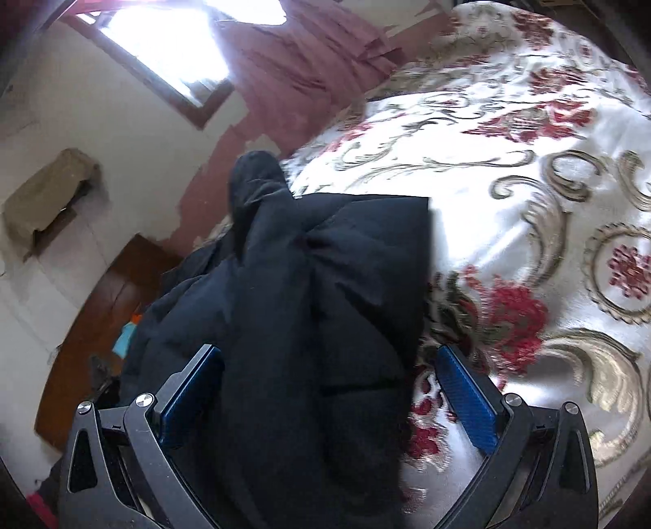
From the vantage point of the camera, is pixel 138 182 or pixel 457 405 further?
pixel 138 182

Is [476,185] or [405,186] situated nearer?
[476,185]

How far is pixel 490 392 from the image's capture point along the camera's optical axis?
68 millimetres

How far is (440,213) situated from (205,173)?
143.6 centimetres

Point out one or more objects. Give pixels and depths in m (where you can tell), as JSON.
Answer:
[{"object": "white wall", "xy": [81, 122]}, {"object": "bedspread", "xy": [529, 183], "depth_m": 0.095}]

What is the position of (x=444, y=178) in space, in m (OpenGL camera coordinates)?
(0.075, 0.064, -0.142)

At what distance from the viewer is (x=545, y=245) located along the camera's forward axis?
77 mm

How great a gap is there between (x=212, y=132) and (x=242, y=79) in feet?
1.12

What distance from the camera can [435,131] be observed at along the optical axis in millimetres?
217

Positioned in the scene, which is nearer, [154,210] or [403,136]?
[403,136]

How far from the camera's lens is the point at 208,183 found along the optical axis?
1257mm

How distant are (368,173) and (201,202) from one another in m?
1.44

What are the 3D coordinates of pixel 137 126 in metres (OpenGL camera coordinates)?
(-1.154, 0.905, -0.969)

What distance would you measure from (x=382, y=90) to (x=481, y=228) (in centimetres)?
77.0

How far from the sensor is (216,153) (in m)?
1.12

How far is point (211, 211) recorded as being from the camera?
1390 mm

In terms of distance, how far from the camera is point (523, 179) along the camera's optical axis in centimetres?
10.0

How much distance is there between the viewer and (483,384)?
0.07 meters
